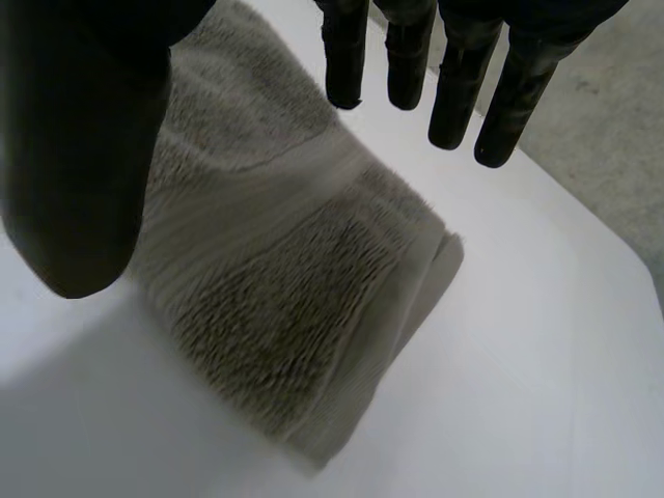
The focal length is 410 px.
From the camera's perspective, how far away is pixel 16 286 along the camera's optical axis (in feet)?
0.429

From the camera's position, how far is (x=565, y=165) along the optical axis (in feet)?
1.859

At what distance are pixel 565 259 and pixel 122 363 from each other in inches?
15.58

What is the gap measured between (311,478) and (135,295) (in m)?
0.092

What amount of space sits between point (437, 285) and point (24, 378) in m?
0.202

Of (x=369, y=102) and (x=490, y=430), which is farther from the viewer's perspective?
(x=369, y=102)

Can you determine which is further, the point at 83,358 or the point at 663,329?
the point at 663,329

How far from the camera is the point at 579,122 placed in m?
0.537

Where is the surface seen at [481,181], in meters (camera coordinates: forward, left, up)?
(0.415, -0.156, 0.066)

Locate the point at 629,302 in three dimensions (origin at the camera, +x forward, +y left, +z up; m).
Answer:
(0.414, -0.308, -0.058)

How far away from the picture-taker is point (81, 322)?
13.5 cm

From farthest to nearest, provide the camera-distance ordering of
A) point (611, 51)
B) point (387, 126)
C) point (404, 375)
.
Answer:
point (611, 51), point (387, 126), point (404, 375)

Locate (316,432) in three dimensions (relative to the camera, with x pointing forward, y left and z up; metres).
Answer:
(0.157, 0.004, -0.072)

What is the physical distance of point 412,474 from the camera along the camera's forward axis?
16.6cm

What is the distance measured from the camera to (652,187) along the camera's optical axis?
527mm

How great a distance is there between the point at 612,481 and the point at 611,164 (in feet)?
1.469

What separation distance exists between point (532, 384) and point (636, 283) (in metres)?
0.334

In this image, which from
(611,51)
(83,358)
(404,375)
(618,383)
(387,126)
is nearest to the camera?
(83,358)

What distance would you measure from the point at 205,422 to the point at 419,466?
92 mm

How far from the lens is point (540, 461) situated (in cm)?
20.8

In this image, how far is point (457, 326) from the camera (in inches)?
9.22

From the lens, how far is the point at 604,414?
262 mm
